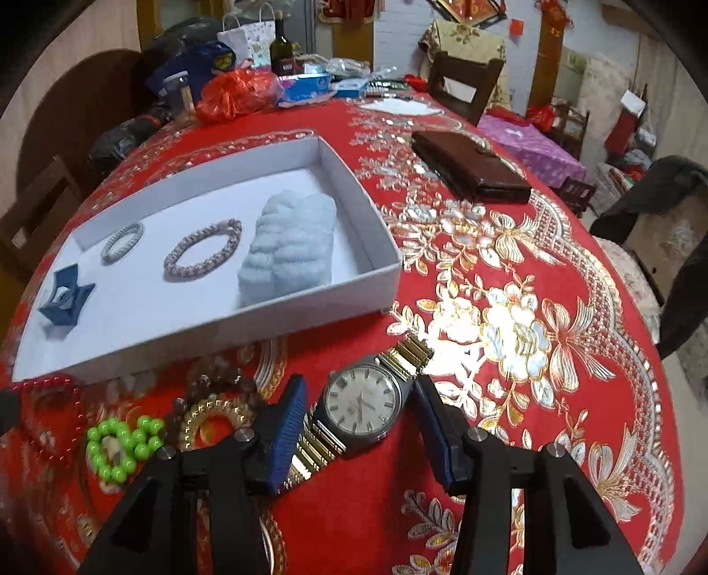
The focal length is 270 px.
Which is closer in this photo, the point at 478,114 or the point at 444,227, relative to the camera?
the point at 444,227

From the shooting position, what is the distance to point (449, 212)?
0.211 metres

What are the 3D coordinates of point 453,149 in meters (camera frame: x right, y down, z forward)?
(0.113, -0.191, 0.260)

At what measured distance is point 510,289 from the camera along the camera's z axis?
16.3 centimetres

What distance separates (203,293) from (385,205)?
0.157 m

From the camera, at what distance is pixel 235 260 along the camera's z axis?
0.177 metres

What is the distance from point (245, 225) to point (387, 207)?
11.8cm

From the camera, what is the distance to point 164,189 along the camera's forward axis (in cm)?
21.8

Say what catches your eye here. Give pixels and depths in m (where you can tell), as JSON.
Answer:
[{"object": "tray", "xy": [381, 283], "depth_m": 0.131}, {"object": "wooden chair", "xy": [465, 82]}, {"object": "brown leather wallet", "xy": [469, 166], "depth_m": 0.231}, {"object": "bottle", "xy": [282, 49]}]

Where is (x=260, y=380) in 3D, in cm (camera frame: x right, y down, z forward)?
(-4.8, 3.4, 13.0)

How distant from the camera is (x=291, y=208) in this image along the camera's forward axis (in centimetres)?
14.5

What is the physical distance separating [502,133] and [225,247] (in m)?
2.082

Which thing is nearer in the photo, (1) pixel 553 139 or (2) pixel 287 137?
(2) pixel 287 137

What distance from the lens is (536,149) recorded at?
51.42 inches

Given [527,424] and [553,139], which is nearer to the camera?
[527,424]

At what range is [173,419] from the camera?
0.109 meters

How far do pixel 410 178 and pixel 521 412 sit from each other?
0.229m

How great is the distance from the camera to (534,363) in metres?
0.132
